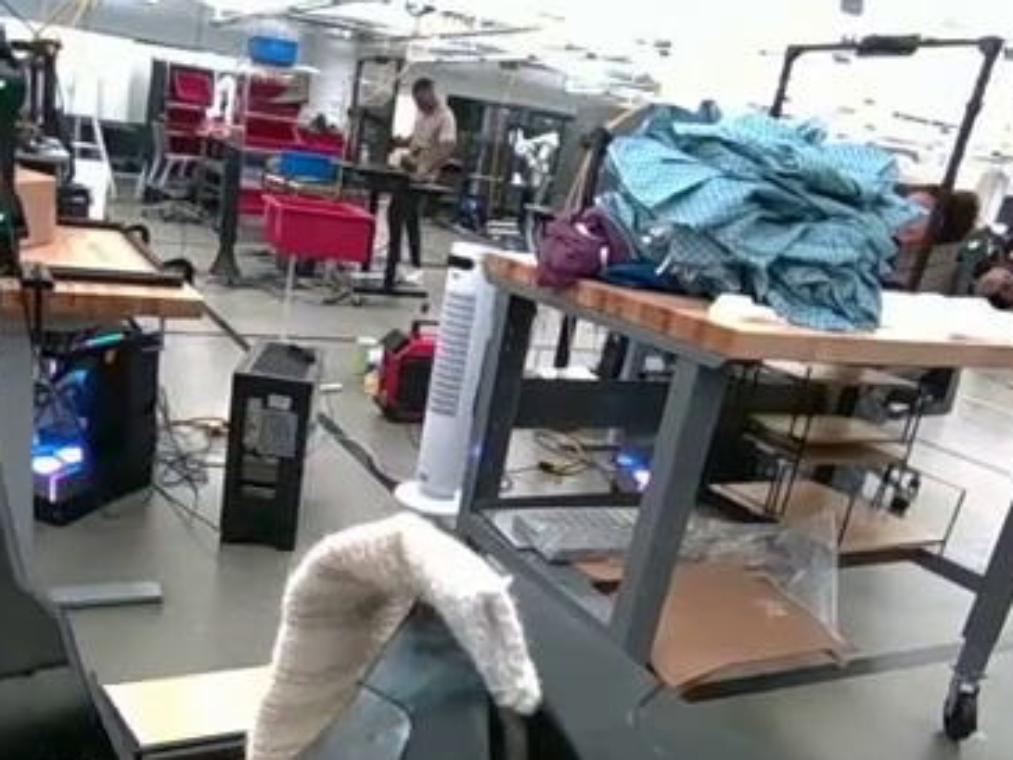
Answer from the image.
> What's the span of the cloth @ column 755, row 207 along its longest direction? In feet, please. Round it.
2 feet.
